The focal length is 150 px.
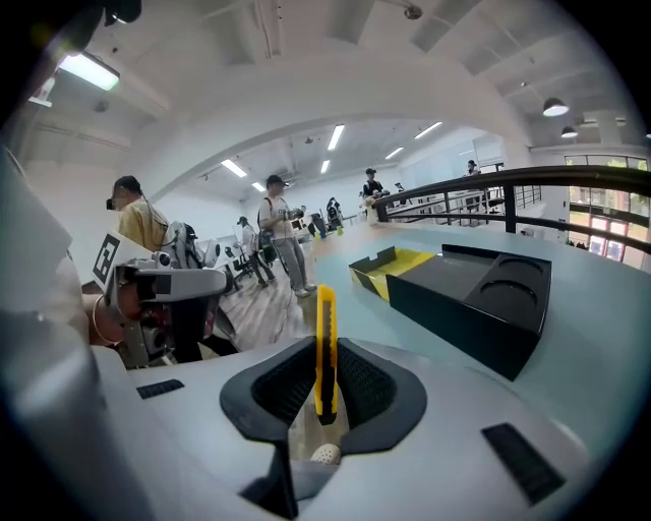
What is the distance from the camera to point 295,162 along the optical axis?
4.400 meters

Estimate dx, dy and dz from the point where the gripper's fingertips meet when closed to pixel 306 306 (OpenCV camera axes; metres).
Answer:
(-0.264, 0.539, 1.821)

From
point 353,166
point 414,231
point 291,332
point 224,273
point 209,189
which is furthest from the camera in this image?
point 353,166

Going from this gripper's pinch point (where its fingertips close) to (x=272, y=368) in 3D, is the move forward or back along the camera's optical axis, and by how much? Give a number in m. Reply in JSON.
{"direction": "back", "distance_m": 0.044}

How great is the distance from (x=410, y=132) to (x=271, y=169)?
464.2 cm

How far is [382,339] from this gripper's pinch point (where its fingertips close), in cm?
18.5

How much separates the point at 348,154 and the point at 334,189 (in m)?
1.391

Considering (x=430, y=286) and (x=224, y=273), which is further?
(x=430, y=286)

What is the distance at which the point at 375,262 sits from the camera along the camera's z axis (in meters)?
0.488

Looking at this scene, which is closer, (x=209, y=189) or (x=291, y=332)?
(x=291, y=332)

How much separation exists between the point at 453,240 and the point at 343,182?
5184mm

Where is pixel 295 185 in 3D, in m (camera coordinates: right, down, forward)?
(-1.120, -2.640, 4.966)

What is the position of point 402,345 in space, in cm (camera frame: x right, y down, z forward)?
(11.9, 13.4, 21.2)

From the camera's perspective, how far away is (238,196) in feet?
16.246

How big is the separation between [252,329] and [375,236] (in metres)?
1.732

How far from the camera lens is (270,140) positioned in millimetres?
1514

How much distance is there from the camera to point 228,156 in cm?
147.4

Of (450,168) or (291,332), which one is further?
(450,168)

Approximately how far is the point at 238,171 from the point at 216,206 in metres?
1.532

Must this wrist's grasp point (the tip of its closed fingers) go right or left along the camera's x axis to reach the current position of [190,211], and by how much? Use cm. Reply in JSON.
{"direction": "left", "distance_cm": 333.8}

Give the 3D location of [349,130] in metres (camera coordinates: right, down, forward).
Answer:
(0.573, -3.433, 3.286)

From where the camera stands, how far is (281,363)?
6.8 centimetres

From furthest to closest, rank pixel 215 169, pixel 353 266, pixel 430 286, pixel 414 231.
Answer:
1. pixel 215 169
2. pixel 414 231
3. pixel 353 266
4. pixel 430 286

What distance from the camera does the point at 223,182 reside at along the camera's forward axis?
383.8 centimetres

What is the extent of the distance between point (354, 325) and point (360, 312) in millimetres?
39

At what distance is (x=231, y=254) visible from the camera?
160.28 inches

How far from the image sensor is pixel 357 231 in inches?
54.46
